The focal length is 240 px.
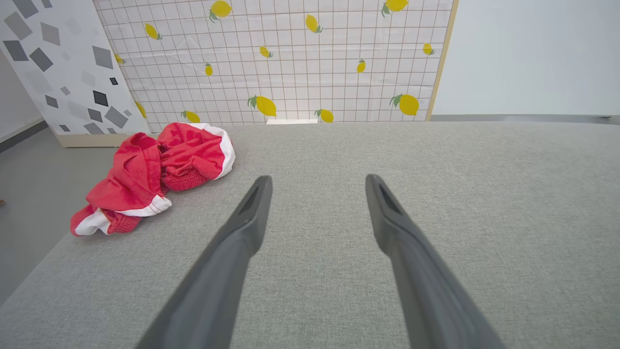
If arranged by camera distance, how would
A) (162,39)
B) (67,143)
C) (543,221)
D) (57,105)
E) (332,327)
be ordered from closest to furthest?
1. (332,327)
2. (543,221)
3. (162,39)
4. (57,105)
5. (67,143)

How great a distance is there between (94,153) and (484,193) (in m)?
1.530

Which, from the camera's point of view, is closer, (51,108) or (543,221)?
(543,221)

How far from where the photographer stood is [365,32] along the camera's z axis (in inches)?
31.56

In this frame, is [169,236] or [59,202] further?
[59,202]

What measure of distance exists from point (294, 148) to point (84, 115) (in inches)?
47.73

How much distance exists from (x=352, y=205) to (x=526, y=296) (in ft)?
0.587

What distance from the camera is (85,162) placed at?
42.16 inches

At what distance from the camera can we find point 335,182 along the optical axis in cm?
32.0

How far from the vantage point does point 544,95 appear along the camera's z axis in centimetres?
104.4

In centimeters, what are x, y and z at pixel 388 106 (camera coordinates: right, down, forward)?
(31.9, -23.4, 94.7)

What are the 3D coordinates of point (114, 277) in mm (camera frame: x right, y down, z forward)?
(-200, 116, 233)

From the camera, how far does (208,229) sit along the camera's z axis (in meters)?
0.272

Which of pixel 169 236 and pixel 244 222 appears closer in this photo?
pixel 244 222

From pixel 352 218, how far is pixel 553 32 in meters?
1.275

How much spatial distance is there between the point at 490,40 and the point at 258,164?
43.89 inches

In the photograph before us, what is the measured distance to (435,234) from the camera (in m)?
0.249

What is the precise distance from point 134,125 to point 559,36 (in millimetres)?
1860

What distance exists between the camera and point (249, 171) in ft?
1.154

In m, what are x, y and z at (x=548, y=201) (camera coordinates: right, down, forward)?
(0.293, 0.046, 0.276)

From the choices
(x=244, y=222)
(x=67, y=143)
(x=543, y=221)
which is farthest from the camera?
(x=67, y=143)

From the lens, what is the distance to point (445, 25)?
0.773 metres

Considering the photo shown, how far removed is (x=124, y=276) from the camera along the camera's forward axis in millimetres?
234
